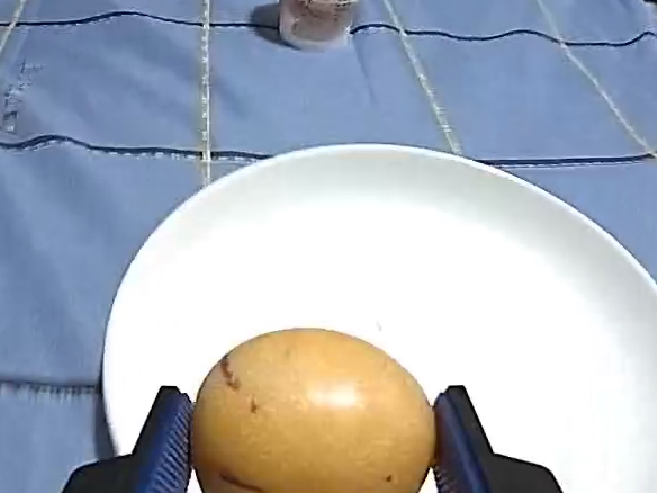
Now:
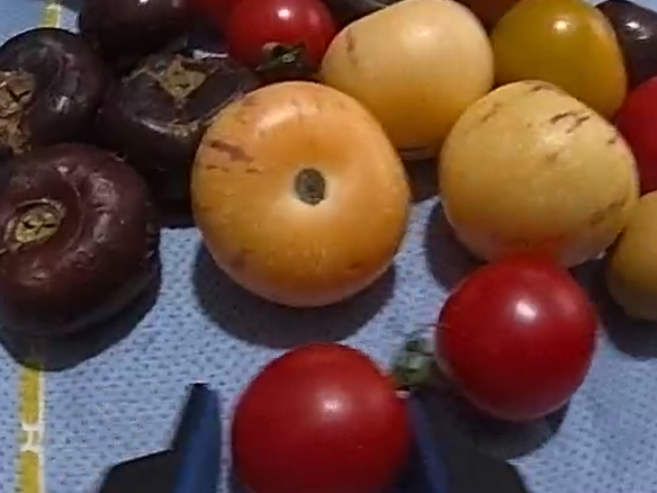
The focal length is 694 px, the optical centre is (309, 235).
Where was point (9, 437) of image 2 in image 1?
out of view
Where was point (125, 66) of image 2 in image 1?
out of view
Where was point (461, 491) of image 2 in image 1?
on the gripper
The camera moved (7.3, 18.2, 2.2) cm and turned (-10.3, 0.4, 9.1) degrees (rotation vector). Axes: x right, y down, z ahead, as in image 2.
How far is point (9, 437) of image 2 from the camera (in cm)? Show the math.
Same point in image 1: out of view, so can't triangulate
Depth: about 12.4 cm
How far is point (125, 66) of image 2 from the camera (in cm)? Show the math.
Same point in image 1: out of view, so can't triangulate
Depth: about 17.9 cm
